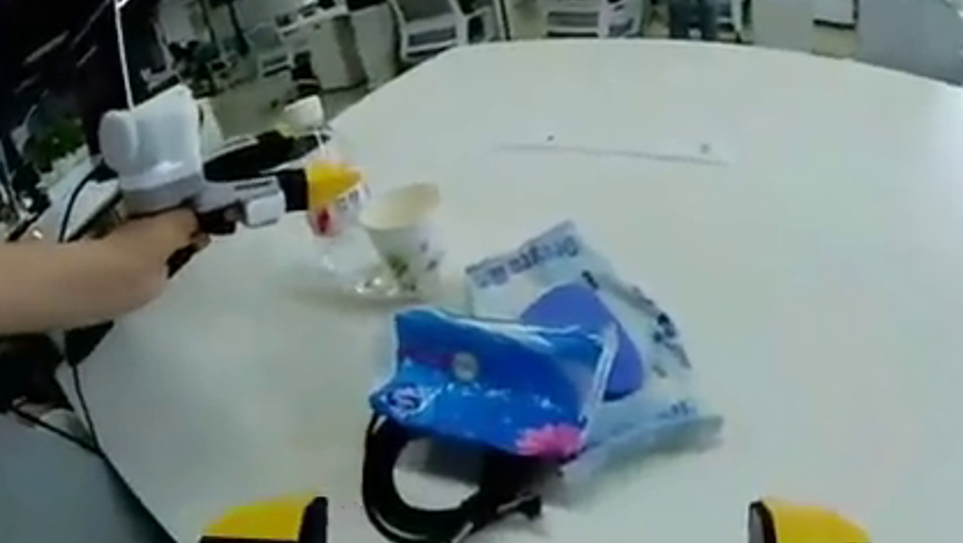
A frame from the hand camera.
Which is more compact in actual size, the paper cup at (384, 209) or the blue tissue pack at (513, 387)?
paper cup
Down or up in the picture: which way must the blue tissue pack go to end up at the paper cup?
up
